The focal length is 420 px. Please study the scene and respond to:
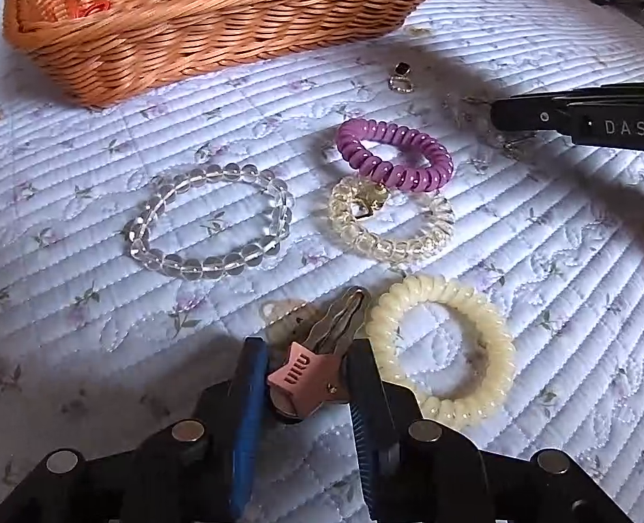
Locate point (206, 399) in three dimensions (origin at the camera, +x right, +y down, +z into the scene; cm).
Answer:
(-2.8, 3.4, 9.6)

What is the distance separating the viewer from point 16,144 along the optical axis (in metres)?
0.180

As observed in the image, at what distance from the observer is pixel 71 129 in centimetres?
19.0

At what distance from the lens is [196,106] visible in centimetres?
20.7

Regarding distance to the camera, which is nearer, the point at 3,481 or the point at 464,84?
the point at 3,481

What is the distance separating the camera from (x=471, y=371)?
13.6 cm

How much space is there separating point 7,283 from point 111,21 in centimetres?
11.7

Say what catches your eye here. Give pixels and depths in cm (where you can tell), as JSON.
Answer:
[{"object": "purple spiral hair tie", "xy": [393, 153]}, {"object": "clear yellowish spiral tie", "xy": [390, 221]}, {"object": "cream spiral tie", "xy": [441, 349]}, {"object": "clear bead bracelet", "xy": [209, 221]}, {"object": "pink hair clip", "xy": [303, 375], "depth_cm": 11.7}]

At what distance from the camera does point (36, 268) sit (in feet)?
0.463

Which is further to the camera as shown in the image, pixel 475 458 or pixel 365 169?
pixel 365 169

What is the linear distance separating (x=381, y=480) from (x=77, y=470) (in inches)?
2.32

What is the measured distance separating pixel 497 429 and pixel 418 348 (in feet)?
0.132

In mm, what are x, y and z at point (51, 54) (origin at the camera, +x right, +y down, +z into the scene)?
(-120, -91, 142)

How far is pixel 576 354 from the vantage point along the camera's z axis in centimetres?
14.4

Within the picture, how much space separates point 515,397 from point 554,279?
61 millimetres

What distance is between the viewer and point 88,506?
0.204 feet

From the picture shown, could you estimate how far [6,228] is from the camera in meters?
0.149

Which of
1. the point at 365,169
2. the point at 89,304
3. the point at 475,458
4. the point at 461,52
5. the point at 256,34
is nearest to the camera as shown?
the point at 475,458
